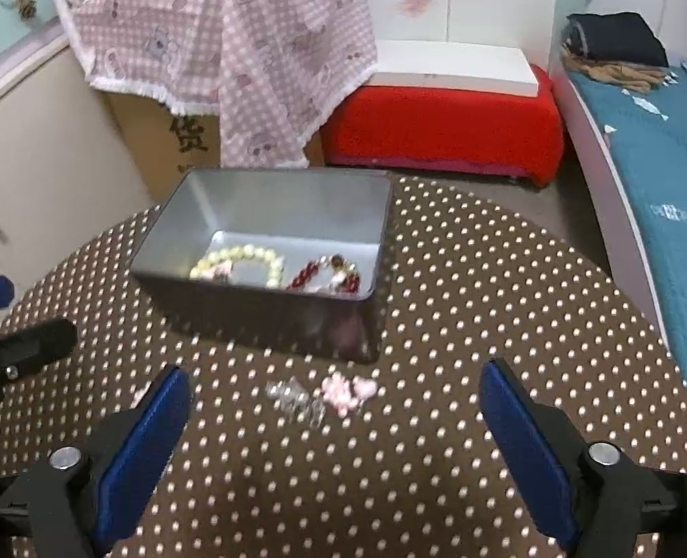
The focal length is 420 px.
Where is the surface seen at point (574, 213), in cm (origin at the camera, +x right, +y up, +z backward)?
(79.2, 21.6, -128.6)

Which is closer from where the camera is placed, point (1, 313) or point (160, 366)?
point (160, 366)

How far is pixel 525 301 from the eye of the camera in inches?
10.56

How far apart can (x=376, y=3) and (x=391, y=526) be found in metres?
1.53

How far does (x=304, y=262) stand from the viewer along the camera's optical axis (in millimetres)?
304

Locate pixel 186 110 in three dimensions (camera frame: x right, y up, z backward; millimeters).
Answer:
(-327, 351, -793)

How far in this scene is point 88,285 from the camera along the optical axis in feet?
1.03

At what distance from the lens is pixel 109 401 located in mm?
246

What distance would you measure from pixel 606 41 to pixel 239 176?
1.26 m

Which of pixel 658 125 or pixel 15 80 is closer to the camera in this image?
pixel 15 80

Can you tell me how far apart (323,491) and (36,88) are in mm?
979

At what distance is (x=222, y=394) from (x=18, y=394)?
0.589 ft

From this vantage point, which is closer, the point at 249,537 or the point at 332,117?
the point at 249,537

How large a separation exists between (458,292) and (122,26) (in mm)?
900

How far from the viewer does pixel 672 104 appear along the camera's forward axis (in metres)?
0.93

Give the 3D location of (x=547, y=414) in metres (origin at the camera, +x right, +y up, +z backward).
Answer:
(0.046, -0.031, -0.085)

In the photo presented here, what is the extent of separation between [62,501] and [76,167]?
1.06 metres

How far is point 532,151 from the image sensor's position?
1224mm

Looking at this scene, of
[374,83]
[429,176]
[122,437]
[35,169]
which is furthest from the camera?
[429,176]

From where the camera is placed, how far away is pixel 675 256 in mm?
613

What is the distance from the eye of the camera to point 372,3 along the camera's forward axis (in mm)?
1259

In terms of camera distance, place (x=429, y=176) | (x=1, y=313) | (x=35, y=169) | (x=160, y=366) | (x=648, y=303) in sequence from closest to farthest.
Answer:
(x=160, y=366) → (x=648, y=303) → (x=1, y=313) → (x=35, y=169) → (x=429, y=176)

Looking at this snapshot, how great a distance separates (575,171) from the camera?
4.611 feet
